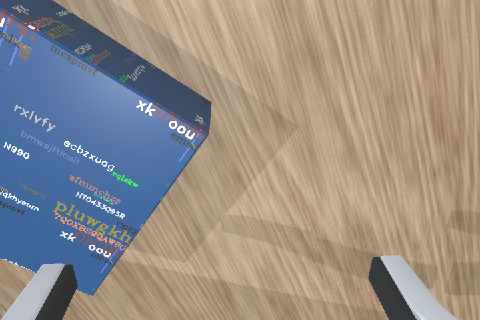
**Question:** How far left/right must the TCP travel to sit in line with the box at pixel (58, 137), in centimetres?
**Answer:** left: 5.2 cm

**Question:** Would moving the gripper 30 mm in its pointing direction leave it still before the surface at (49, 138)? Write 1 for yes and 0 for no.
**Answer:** 0

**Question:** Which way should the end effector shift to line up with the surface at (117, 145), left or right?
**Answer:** left

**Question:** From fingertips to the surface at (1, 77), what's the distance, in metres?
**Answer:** 0.089 m

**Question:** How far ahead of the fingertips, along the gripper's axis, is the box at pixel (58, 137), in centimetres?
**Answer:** 1.7 cm

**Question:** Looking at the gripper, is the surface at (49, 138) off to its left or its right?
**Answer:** left

